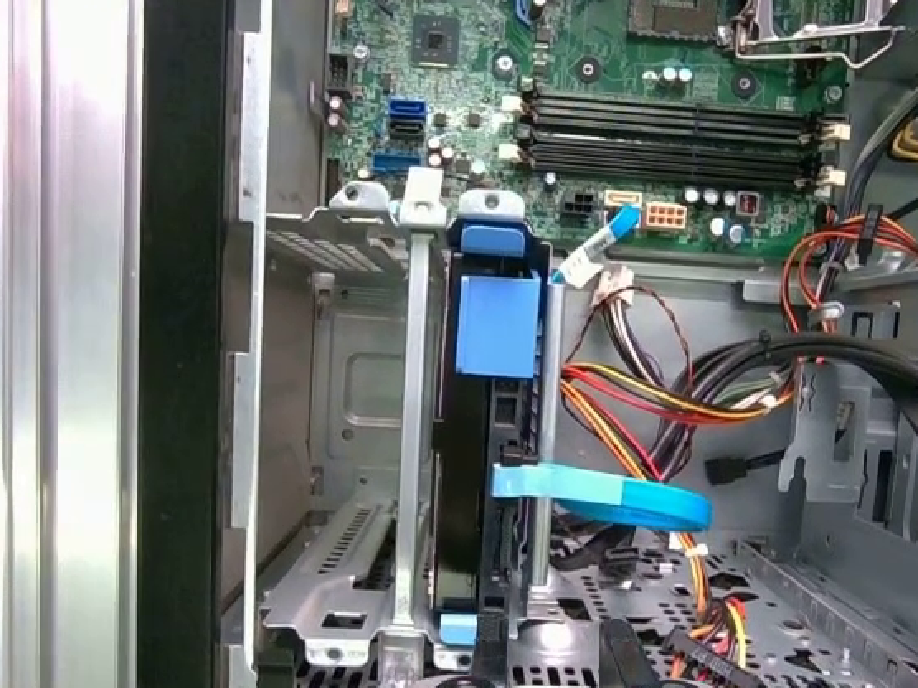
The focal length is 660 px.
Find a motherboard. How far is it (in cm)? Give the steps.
Pixel: (585, 103)
Edges: (327, 127), (839, 127)
Size in the image = 839 - 327 = 512 px
Actual size ≈ 23.3 cm
Distance from the camera = focal length · actual size / size in the image = 660 · 23.3 / 512 = 30.0 cm
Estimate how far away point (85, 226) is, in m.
0.318
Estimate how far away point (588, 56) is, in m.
0.304
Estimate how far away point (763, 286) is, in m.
0.322
